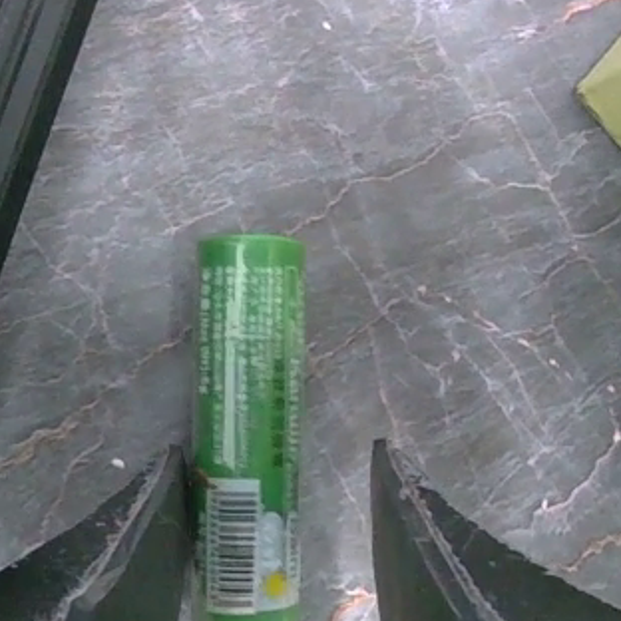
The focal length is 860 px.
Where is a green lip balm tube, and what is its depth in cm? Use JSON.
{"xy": [245, 606], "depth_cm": 13.8}
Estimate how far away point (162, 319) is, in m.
0.16
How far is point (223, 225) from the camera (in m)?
0.16
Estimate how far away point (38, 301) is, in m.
0.15
